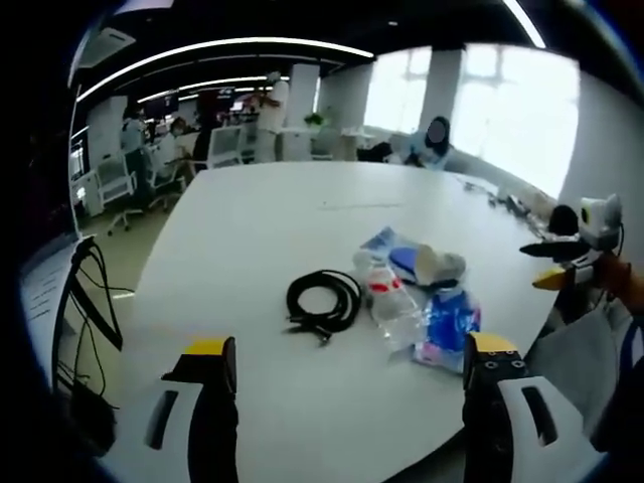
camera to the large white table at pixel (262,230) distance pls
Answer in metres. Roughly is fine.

0.46 metres.

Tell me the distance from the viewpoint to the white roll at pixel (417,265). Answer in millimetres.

375 millimetres.

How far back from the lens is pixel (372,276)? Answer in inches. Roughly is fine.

12 inches.

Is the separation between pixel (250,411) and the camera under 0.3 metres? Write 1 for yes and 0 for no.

1

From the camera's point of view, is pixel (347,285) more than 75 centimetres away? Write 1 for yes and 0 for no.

0

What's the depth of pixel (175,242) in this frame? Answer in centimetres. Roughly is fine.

38 centimetres.

